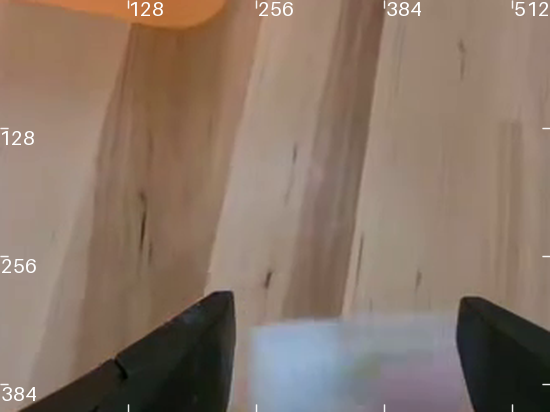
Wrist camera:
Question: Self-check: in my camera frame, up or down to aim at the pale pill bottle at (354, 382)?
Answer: down

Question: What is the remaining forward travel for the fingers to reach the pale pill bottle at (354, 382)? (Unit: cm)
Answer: 4.9

